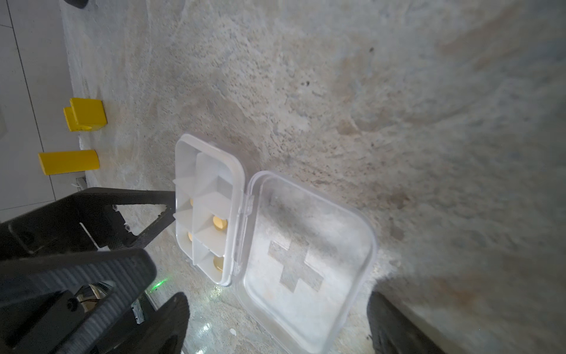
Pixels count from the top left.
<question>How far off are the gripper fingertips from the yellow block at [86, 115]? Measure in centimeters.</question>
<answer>I'd put it at 31.6 cm.</answer>
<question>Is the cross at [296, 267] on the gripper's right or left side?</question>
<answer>Right, no doubt.</answer>
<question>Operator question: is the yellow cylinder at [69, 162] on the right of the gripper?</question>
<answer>Nope</answer>
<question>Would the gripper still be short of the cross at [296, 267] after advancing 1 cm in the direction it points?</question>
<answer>Yep</answer>
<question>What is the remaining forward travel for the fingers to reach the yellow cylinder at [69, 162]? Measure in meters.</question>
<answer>I'd say 0.220 m.</answer>
